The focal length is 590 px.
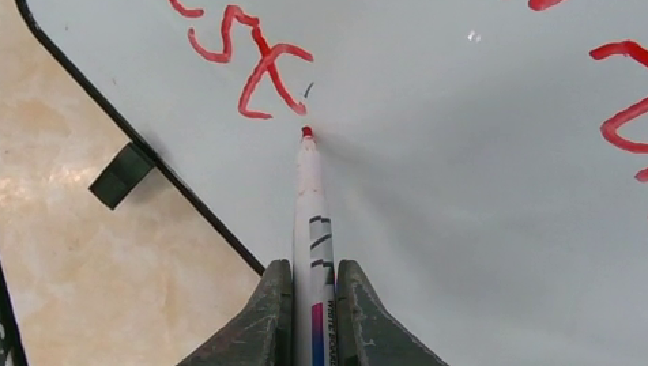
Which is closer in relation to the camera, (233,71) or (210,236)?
(233,71)

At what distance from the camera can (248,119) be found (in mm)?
198

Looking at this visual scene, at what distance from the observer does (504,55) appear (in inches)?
5.56

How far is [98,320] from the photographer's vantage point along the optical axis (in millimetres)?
257

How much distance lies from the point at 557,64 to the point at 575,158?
0.083 ft

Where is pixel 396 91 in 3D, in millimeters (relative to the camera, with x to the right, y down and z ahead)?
(20, -25, 162)

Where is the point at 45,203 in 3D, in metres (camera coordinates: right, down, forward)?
(-0.119, 0.009, 0.254)

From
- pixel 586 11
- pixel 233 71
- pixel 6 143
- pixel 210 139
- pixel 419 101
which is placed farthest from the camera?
pixel 6 143

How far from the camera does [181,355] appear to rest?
261mm

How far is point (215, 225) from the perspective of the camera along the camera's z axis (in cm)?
24.0

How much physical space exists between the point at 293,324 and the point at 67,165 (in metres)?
0.188

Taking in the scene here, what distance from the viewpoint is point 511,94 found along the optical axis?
0.146 metres

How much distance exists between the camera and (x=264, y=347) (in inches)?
3.42

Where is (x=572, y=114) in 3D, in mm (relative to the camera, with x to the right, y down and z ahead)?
(60, -16, 141)

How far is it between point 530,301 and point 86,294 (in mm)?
184

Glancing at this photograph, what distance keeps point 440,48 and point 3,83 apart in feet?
0.640

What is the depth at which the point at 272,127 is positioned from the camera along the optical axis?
0.194 meters

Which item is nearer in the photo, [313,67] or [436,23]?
[436,23]

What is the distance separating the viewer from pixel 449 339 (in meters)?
0.205

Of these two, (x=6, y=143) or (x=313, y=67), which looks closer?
(x=313, y=67)

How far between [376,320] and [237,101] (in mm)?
116

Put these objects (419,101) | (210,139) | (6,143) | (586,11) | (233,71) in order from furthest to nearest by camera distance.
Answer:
(6,143)
(210,139)
(233,71)
(419,101)
(586,11)
